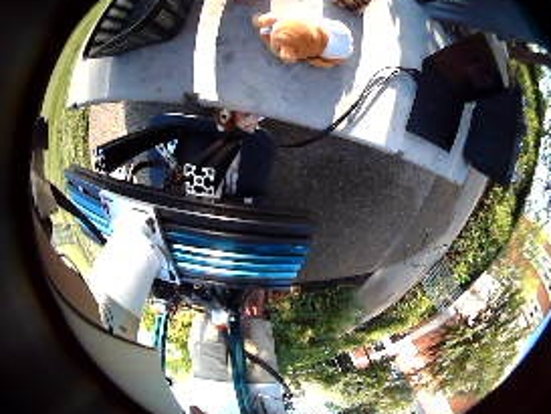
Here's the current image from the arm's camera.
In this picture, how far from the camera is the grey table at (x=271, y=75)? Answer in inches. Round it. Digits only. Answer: 9
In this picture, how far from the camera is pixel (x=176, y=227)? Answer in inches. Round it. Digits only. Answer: 8
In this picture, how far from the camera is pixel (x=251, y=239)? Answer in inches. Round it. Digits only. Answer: 9
